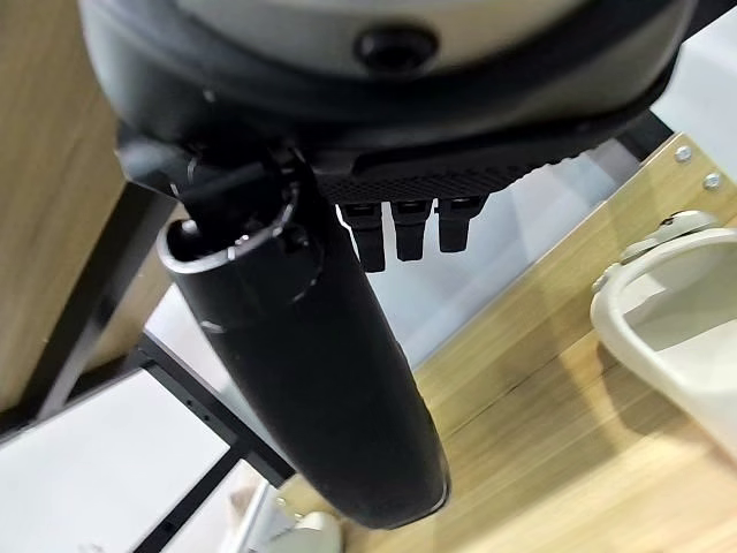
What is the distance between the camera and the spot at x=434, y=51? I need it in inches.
1.7 in.
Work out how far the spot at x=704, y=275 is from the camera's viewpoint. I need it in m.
0.226 m.
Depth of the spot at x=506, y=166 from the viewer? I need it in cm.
6.4 cm.
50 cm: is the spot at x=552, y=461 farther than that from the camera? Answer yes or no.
No.
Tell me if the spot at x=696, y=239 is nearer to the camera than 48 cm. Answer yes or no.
Yes.
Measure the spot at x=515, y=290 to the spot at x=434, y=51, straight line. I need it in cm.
30.0 cm.
